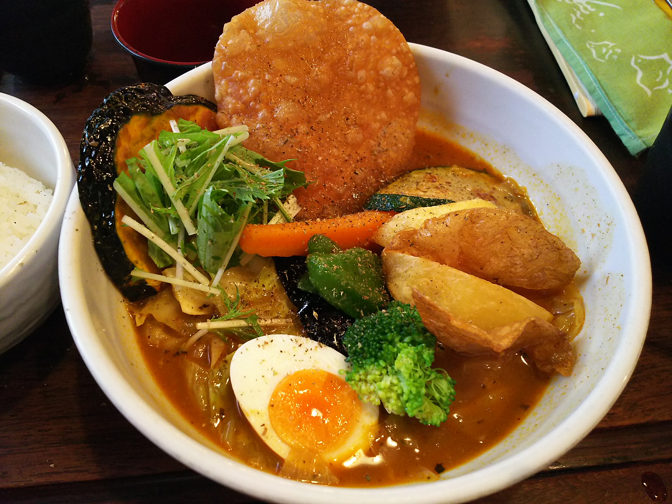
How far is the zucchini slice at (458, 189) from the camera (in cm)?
23.3
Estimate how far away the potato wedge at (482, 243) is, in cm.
20.8
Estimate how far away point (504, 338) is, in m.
0.182
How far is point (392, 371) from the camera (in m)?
0.162
